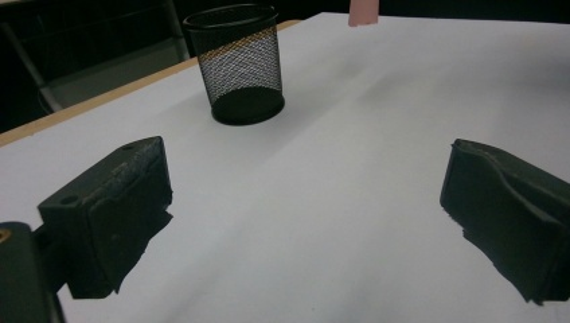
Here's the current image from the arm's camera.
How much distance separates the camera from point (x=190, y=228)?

7.8 inches, roughly.

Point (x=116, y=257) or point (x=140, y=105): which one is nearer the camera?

point (x=116, y=257)

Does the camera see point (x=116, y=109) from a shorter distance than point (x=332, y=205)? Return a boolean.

False

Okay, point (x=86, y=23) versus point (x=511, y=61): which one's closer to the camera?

Point (x=511, y=61) is in front.

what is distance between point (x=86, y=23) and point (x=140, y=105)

Straight line: 58.8 inches.

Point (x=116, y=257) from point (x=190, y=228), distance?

roughly 5.4 inches

